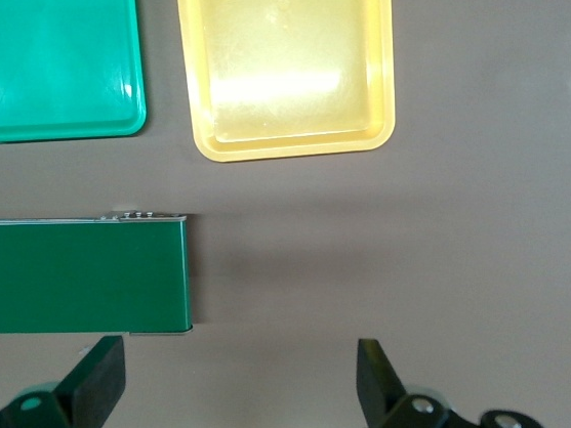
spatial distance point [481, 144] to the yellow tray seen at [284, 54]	30 centimeters
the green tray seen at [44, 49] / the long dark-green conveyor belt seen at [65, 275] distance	30 centimeters
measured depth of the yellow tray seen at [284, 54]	52 centimeters
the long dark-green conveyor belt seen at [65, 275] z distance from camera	50 centimeters
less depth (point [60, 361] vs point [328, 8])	Point [328, 8]
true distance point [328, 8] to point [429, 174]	26 centimeters
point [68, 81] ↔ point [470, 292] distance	64 centimeters
